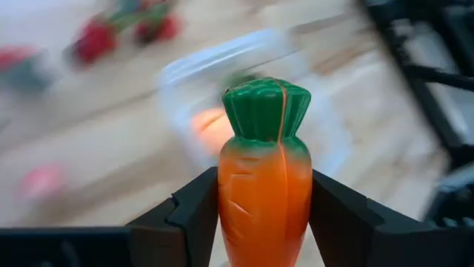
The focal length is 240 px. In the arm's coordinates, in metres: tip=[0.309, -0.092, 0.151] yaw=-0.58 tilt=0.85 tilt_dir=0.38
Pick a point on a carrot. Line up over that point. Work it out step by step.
Carrot: pixel (265, 169)
Going straight down, the gripper lands at: (260, 179)
Gap right in the picture ≈ -0.017 m, ignoring height (the point only appears right of the landing spot because of the viewpoint)
Gap up in the picture ≈ -0.002 m
Picture right, in the arm's axes = (cos(yaw), sin(yaw)) = (cos(-0.58), sin(-0.58)) = (0.836, -0.548)
Picture up, in the arm's axes = (-sin(yaw), cos(yaw)) = (0.548, 0.836)
Move = gap right * picture right + gap up * picture up = -0.017 * (0.836, -0.548) + (-0.002) * (0.548, 0.836) = (-0.015, 0.008) m
Target = tip + move = (0.309, -0.092) + (-0.015, 0.008) = (0.294, -0.084) m
Distance to move = sqrt((-0.015)^2 + 0.008^2) = 0.017 m
Lined up before moving (within 0.02 m)? 0.017 < 0.02, so yes
